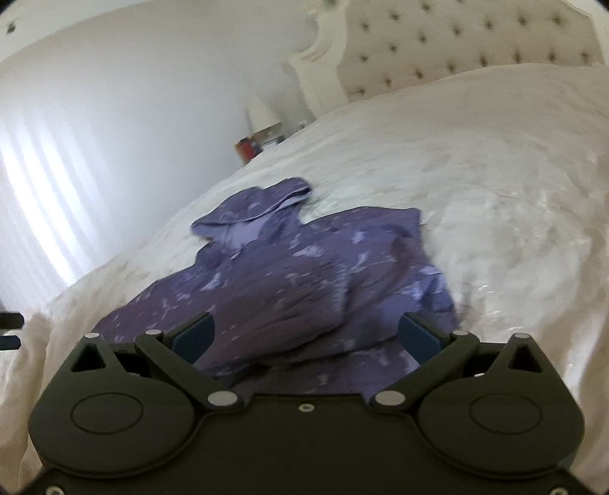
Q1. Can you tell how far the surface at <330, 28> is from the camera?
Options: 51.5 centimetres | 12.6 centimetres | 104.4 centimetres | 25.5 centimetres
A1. 104.4 centimetres

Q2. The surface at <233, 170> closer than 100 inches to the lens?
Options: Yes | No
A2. Yes

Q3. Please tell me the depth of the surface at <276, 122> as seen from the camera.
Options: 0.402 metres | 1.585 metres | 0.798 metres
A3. 1.585 metres

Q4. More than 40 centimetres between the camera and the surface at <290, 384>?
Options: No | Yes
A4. No

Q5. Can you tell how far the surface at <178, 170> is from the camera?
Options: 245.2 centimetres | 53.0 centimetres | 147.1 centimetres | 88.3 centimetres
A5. 147.1 centimetres

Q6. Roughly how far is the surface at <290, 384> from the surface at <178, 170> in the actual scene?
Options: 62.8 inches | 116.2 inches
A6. 62.8 inches

